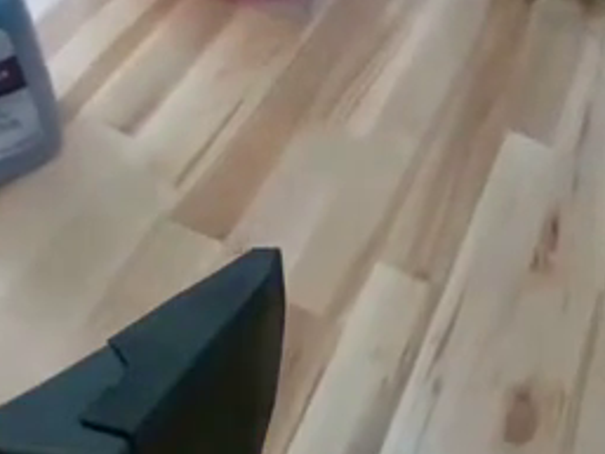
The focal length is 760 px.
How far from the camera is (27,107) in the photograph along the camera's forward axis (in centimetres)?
45.3

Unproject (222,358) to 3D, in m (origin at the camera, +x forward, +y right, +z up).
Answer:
(0.079, -0.008, -0.013)

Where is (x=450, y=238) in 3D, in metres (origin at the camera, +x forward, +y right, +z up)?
(0.487, 0.096, -0.007)

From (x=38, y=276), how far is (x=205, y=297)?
0.392 meters

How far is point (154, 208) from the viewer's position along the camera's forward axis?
0.486 m

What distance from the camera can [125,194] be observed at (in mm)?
490

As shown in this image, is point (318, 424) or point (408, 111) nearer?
point (318, 424)

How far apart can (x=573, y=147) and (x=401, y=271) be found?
174 millimetres

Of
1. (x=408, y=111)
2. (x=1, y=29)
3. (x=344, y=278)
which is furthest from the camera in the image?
(x=408, y=111)

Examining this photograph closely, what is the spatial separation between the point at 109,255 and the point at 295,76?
19.0 centimetres

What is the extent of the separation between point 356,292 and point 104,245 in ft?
0.497

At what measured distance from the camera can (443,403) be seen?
0.426 meters

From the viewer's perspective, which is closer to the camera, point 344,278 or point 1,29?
point 1,29

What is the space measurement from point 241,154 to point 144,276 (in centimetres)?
10.7

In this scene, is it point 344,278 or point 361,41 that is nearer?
point 344,278

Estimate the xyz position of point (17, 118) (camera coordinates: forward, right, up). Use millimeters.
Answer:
(453, -162, 63)

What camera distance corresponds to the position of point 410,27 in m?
0.598

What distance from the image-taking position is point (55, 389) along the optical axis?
6.9 cm

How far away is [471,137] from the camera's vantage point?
0.537 metres

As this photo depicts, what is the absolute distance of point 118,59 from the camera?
1.817 feet

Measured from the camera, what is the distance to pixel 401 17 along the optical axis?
1.976 feet

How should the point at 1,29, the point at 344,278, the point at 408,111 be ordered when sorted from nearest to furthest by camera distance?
the point at 1,29, the point at 344,278, the point at 408,111

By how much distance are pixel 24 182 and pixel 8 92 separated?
7.1 cm
